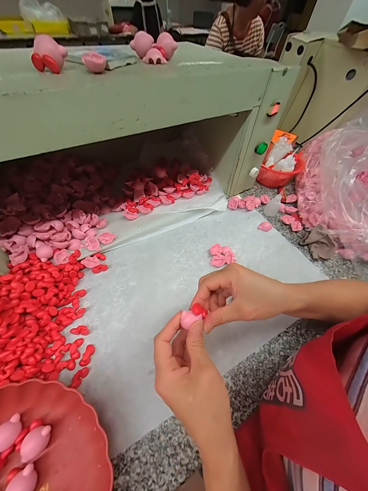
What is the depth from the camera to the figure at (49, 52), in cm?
21.4
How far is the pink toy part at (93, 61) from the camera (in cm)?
22.5
